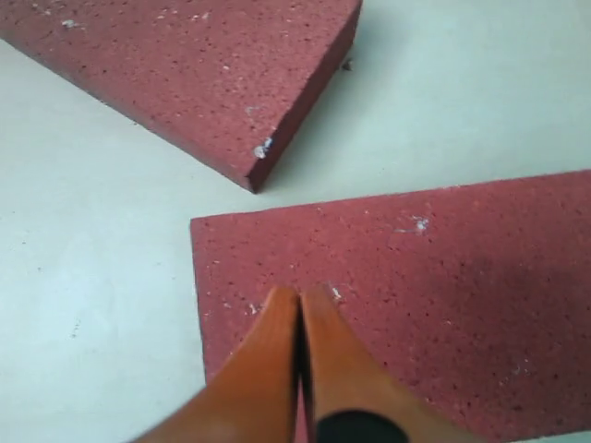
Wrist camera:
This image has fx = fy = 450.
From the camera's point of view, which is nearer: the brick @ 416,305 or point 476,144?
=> brick @ 416,305
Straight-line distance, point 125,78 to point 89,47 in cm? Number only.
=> 2.6
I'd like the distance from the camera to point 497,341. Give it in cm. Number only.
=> 21.0
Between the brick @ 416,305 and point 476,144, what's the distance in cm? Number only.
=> 12.3
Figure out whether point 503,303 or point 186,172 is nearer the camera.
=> point 503,303
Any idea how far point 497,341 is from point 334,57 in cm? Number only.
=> 17.1
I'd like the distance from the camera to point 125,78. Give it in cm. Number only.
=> 23.3
